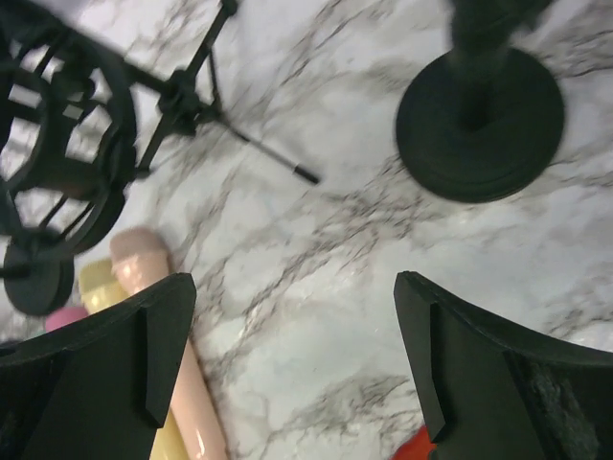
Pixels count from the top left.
How far must the end effector move forward until its tips are level with the tripod mount at pixel column 480, row 119 in metres? 0.130 m
Is the tripod mount at pixel column 480, row 119 on the left or right of the gripper as seen in the photo? Right
